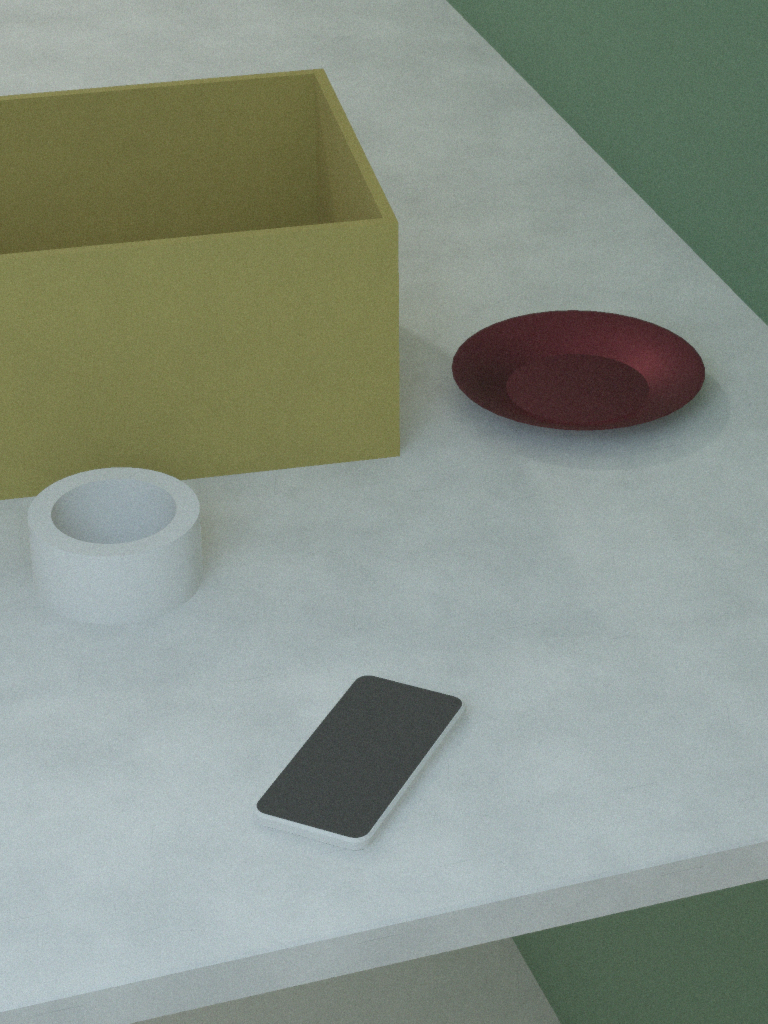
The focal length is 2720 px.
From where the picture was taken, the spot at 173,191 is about 1.9 metres away.
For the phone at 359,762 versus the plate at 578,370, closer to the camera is the phone.
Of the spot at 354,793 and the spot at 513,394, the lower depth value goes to the spot at 354,793.
